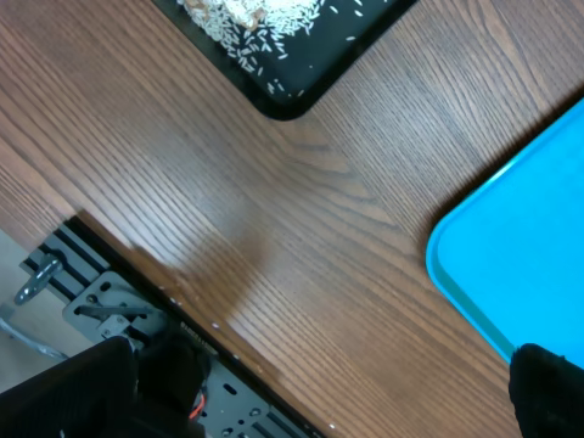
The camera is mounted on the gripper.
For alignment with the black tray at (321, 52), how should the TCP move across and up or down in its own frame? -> 0.1 inches left, then 2.1 inches up
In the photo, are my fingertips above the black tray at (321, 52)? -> no
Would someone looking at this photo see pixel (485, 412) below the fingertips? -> yes
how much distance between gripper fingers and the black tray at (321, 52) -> roughly 10.3 inches
